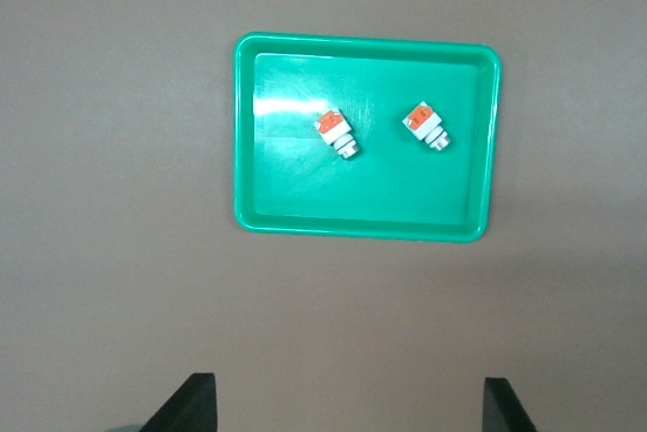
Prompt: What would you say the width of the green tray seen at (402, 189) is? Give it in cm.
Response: 33.5cm, roughly.

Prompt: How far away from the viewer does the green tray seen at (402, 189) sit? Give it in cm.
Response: Roughly 62.3cm.

